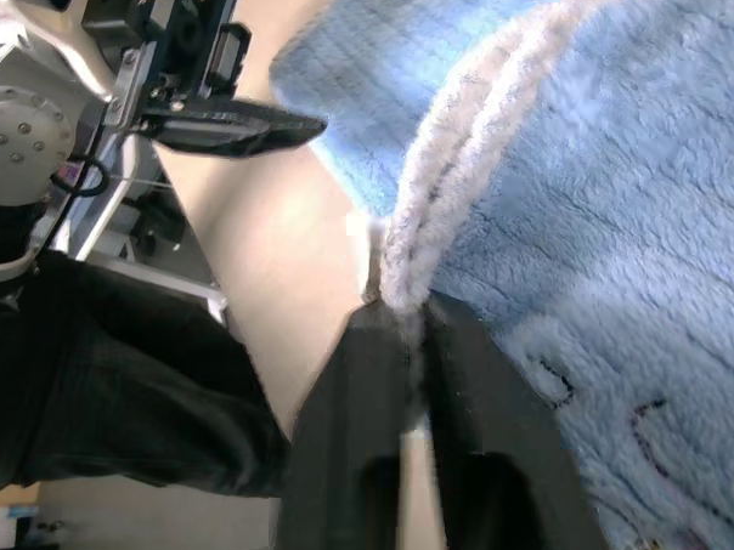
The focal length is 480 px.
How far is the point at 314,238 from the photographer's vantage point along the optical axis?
0.780 feet

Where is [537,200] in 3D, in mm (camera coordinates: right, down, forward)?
(37, -16, 105)

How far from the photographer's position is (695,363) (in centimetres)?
7.8

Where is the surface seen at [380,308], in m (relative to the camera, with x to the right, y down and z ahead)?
(0.002, 0.006, 0.081)

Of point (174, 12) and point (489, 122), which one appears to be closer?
point (489, 122)

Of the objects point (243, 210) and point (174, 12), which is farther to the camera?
point (243, 210)

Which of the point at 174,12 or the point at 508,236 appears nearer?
the point at 508,236

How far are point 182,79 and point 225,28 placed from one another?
0.097 feet

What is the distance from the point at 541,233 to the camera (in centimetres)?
10.3

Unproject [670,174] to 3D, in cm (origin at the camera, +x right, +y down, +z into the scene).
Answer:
(5.8, -1.9, 9.1)

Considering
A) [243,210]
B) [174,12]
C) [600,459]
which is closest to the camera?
[600,459]

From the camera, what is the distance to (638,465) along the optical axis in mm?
78

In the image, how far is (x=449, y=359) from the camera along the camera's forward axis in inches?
2.80

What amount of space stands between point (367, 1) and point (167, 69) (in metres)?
0.11

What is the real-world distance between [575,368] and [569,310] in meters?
0.01

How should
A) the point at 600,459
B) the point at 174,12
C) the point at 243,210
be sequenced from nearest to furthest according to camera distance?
the point at 600,459 < the point at 174,12 < the point at 243,210

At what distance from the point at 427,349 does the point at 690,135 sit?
0.214 feet

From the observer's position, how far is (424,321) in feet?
0.27

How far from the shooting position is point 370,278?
8.7cm

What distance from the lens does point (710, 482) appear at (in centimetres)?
7.2

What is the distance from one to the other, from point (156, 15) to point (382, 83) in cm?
9.2

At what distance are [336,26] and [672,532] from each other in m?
0.25

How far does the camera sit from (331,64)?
24.4 centimetres
